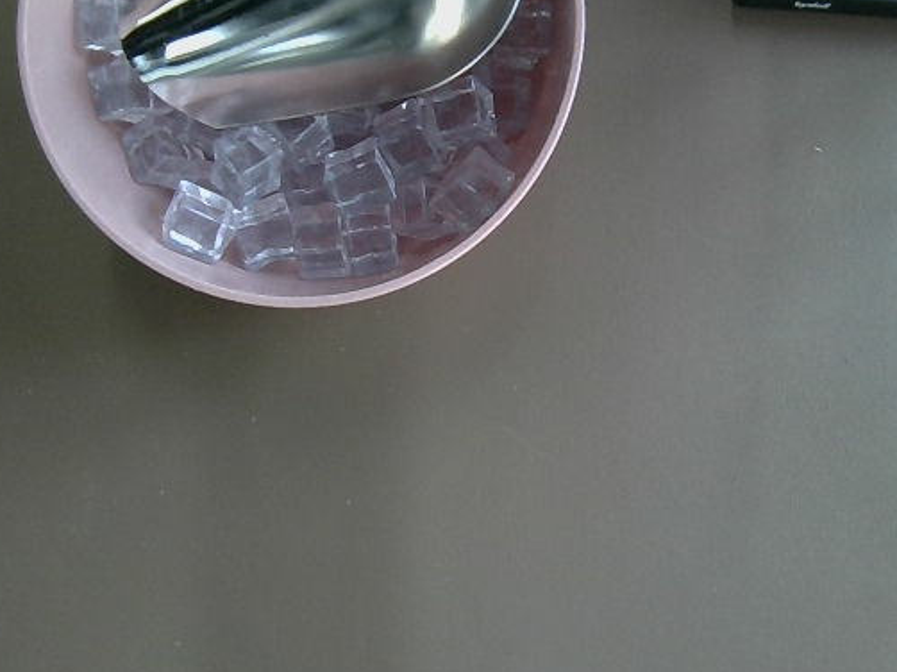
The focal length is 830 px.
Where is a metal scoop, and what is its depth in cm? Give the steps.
Pixel: (290, 20)
Edge pixels: (124, 25), (506, 25)
Apparent size = 506 − 124 = 382 px
Actual size ≈ 14.9 cm
Depth = focal length × actual size / apparent size = 830 × 14.9 / 382 = 32.4 cm
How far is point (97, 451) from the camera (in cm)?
38.8
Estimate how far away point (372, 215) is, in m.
0.340
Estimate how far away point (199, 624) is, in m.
0.385
